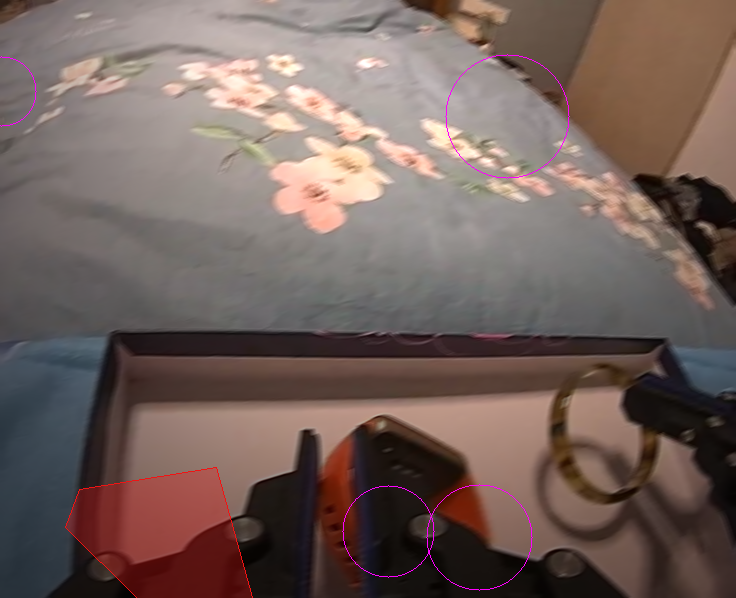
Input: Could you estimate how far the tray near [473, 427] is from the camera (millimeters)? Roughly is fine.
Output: 192 mm
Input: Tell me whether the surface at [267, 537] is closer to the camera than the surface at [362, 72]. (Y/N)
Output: Y
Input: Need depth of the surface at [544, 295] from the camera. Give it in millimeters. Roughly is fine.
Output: 412 mm
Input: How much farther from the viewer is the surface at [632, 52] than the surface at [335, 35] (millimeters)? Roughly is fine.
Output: 622 mm
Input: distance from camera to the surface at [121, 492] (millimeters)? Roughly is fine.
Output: 132 mm
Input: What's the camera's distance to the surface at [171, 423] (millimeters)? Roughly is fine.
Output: 156 mm
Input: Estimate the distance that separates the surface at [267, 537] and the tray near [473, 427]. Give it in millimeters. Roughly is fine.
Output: 141 mm
